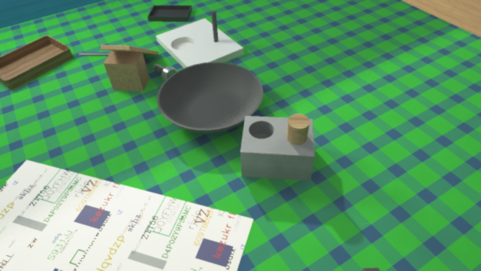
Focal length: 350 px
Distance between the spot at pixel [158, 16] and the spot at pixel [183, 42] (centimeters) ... 9.9 centimetres
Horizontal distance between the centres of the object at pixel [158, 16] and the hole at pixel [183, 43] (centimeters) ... 12.7 centimetres
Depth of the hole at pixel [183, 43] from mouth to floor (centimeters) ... 1.1 centimetres
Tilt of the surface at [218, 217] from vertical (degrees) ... 90°
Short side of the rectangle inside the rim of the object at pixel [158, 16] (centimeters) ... 4.2 centimetres
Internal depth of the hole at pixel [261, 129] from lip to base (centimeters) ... 2.1 centimetres
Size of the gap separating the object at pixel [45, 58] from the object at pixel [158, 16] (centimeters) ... 15.7 centimetres
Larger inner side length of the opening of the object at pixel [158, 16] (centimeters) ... 7.3 centimetres
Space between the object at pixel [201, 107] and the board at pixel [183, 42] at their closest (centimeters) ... 2.7 centimetres
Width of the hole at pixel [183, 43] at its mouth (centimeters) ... 4.1 centimetres
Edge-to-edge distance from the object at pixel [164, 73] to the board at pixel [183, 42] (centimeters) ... 1.9 centimetres
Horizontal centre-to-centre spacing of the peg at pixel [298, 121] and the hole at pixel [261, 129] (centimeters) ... 4.1 centimetres
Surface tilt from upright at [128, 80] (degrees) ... 0°
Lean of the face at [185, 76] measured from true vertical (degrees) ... 35°
